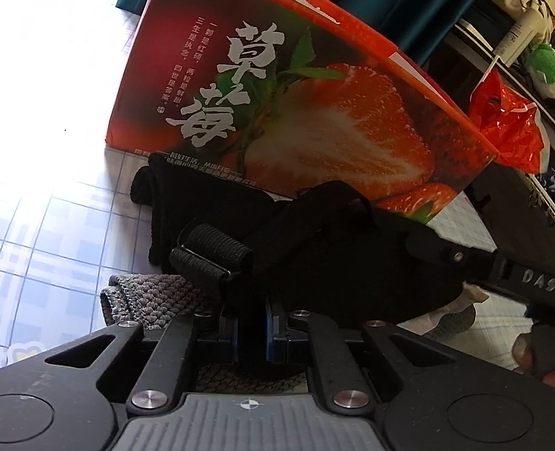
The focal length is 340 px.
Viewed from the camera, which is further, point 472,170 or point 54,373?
point 472,170

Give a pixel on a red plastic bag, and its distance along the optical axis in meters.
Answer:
(509, 123), 0.404 meters

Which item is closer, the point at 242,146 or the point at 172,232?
the point at 172,232

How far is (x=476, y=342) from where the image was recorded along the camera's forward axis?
11.08 inches

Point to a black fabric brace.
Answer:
[325, 247]

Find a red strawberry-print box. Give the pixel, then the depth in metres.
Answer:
(303, 105), 0.192 metres

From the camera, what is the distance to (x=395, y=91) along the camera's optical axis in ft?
0.63

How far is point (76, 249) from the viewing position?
142mm

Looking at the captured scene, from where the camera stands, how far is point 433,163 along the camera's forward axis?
0.25 metres

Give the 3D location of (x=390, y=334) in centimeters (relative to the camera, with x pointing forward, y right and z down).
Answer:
(9.0, 3.2, 3.1)

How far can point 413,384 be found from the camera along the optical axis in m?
0.06

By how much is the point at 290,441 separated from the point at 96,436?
0.03 metres

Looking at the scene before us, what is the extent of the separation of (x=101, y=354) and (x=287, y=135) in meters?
0.17

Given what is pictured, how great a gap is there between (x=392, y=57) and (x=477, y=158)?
0.655ft

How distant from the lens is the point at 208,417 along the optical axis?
55mm

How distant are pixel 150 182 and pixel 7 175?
3.32 inches

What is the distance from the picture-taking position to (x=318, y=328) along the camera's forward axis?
0.312 feet

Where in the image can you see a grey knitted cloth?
(146, 298)

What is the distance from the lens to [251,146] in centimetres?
21.1

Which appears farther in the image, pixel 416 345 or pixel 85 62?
pixel 85 62

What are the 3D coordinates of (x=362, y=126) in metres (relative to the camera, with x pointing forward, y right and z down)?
(0.210, 0.056, -0.064)
